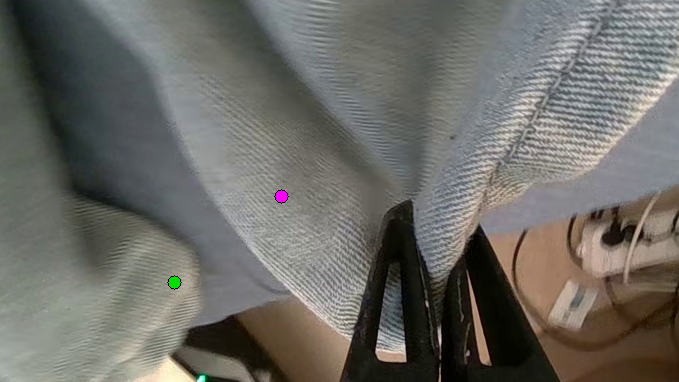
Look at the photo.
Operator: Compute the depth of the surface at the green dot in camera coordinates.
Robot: 17.9 centimeters
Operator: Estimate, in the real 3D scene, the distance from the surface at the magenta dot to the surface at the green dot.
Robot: 7.5 centimeters
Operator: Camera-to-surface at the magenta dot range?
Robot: 12.8 centimeters
